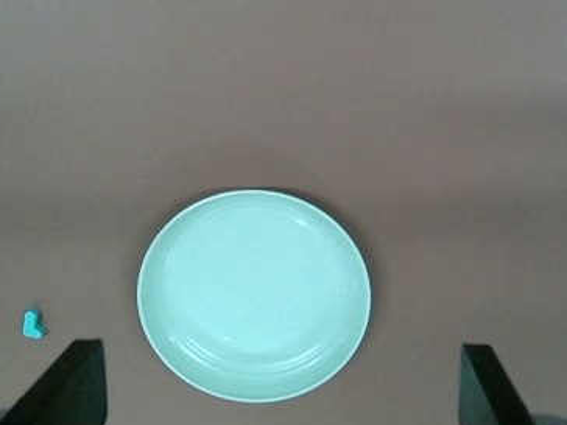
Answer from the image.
Set the gripper width for the green plate near x=254, y=295: how wide is it?
Answer: 198 mm
Depth of the green plate near x=254, y=295 from the viewer?
Answer: 532 mm
